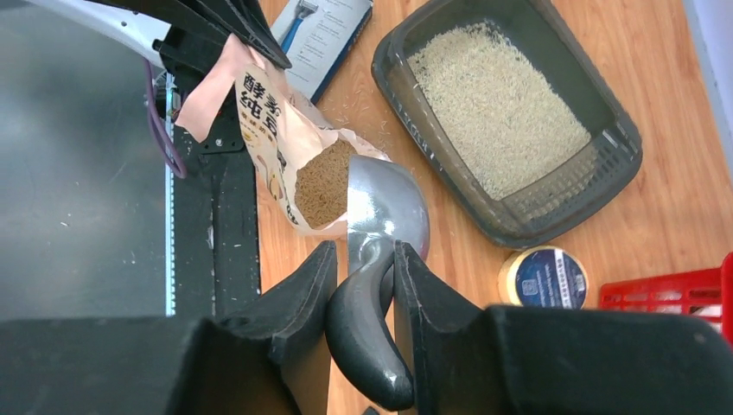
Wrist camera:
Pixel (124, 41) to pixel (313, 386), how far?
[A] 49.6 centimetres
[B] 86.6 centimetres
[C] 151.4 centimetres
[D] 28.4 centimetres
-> A
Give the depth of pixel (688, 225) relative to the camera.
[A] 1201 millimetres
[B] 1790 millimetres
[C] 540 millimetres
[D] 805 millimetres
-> C
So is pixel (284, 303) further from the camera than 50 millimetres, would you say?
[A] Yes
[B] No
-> A
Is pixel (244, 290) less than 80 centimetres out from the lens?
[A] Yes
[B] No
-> A
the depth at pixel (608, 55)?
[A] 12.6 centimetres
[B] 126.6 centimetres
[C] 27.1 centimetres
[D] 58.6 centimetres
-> D
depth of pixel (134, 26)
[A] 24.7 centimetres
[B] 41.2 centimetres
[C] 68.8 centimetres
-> B
